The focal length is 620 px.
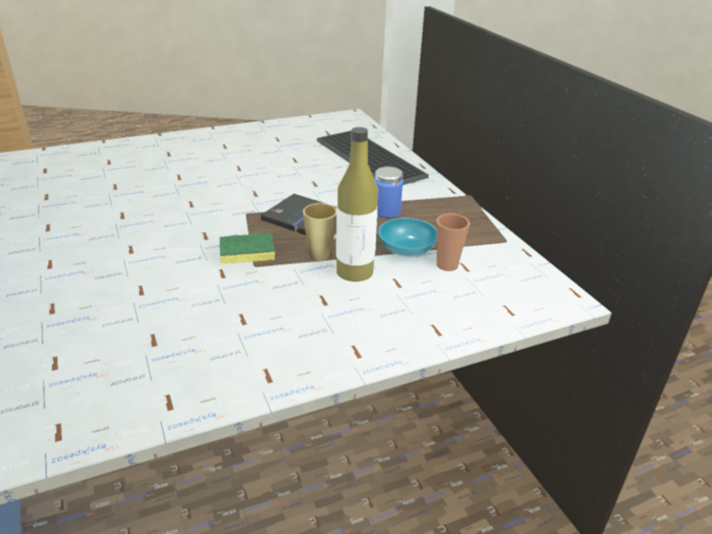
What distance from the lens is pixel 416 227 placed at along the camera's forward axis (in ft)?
4.470

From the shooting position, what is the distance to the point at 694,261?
123.3 centimetres

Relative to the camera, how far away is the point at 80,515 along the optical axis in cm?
177.3

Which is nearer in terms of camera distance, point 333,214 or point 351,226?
point 351,226

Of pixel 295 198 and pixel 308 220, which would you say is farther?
pixel 295 198

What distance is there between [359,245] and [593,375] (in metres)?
0.787

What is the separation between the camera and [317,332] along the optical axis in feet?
3.598

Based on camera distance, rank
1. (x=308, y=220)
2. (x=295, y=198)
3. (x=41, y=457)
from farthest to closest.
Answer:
(x=295, y=198) > (x=308, y=220) > (x=41, y=457)

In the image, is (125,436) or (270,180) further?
(270,180)

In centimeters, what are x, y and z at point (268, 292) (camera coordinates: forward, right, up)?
(119.1, -16.8, -4.9)

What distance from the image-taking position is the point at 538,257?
1.322m

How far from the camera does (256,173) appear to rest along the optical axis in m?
1.627

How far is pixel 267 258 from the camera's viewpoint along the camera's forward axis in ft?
4.184

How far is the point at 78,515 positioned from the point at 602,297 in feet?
5.080

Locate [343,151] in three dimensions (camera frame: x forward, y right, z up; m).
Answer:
(1.716, -0.033, 0.319)

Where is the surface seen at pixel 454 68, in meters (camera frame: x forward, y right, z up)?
(1.883, 0.298, 0.601)

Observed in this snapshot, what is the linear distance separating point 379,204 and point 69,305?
0.679 m

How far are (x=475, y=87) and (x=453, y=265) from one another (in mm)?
763

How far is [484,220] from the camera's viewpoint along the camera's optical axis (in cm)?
144.7

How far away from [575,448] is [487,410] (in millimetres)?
438

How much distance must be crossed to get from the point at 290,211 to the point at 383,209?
8.37 inches

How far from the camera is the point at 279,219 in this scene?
4.575 ft

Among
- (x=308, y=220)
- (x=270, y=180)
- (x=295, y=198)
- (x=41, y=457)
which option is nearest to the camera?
(x=41, y=457)
